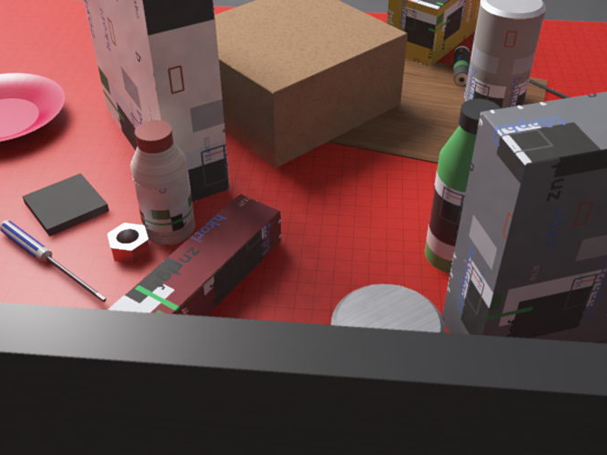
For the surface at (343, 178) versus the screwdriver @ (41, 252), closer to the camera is the screwdriver @ (41, 252).
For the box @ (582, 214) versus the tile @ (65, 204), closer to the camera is the box.
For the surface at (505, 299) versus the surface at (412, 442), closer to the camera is the surface at (412, 442).
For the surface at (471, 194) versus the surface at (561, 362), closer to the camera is the surface at (561, 362).
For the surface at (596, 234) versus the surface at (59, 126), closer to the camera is the surface at (596, 234).
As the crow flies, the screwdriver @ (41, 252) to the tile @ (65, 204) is 2.7 inches.
